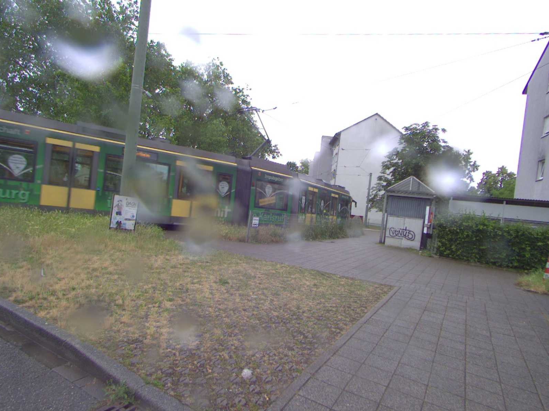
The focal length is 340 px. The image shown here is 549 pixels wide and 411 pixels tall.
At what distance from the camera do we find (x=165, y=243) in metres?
8.86

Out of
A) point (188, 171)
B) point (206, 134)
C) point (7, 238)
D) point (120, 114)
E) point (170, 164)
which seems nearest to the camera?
point (7, 238)

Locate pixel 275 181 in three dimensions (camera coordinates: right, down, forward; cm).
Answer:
(4, -113, 1630)

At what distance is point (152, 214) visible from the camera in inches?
502

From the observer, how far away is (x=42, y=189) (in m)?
10.8

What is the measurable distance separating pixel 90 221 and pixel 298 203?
34.2 feet

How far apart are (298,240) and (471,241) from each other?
6.44 m

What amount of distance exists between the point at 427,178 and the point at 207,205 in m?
30.1

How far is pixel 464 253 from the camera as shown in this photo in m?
12.1

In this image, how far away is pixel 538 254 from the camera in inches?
435

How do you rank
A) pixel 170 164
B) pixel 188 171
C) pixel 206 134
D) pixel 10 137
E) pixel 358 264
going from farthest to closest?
pixel 206 134
pixel 188 171
pixel 170 164
pixel 10 137
pixel 358 264

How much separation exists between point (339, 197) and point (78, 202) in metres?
17.1

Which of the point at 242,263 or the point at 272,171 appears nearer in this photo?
the point at 242,263

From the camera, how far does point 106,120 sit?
23.8m

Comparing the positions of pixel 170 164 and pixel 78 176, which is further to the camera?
pixel 170 164

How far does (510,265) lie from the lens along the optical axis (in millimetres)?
11313

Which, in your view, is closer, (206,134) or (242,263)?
(242,263)

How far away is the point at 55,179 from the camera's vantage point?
11019mm

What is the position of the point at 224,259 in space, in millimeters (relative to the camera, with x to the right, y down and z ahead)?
(-1196, 1242, 8057)

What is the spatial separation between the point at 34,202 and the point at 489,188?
79.2m

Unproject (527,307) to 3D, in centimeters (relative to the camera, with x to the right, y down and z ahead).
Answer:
(483, 187, 643)

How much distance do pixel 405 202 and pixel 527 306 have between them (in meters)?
9.71

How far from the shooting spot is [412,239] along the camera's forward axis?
1544 centimetres
